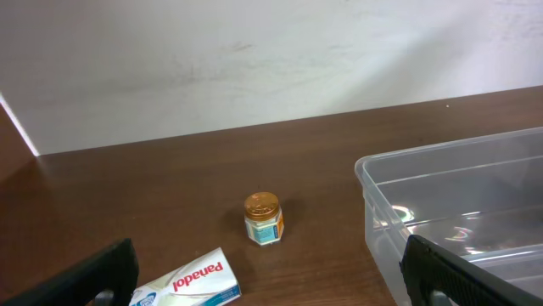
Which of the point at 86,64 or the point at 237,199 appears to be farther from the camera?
the point at 86,64

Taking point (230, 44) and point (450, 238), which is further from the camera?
point (230, 44)

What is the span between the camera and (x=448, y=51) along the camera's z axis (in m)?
0.584

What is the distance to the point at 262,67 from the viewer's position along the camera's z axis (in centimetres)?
58.8

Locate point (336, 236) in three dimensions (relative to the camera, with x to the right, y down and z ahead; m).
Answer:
(0.075, 0.096, 0.320)

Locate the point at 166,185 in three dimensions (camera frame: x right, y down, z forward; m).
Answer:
(-0.178, 0.053, 0.467)

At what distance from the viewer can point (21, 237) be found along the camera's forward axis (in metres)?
0.401

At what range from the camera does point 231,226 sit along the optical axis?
0.360m

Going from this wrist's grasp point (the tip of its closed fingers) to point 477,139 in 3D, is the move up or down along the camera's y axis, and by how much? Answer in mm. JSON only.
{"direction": "up", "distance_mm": 48}

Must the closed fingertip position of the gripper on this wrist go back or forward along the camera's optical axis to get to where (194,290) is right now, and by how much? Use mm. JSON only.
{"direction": "forward", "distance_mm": 160}

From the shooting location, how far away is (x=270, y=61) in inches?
22.91

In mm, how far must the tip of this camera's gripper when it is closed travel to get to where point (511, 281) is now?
174

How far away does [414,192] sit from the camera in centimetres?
29.2

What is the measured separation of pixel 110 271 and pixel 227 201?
1.079ft

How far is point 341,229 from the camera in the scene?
32.8cm

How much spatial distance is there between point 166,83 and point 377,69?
46.0 cm

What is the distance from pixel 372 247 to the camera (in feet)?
0.944

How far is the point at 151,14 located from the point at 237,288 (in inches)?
20.63

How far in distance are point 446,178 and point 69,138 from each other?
0.758 m

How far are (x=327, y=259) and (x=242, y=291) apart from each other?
94 mm

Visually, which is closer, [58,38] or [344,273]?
[344,273]

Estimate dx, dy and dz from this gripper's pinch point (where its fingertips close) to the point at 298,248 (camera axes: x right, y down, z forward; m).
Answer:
(0.031, 0.073, 0.218)

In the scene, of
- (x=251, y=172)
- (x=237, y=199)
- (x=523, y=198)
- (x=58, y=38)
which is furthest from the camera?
(x=58, y=38)

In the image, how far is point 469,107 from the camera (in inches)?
22.41

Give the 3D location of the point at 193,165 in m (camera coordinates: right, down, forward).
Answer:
(-0.147, 0.021, 0.517)

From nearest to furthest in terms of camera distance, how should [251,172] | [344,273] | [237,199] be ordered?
1. [344,273]
2. [237,199]
3. [251,172]

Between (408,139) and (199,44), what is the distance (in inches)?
17.50
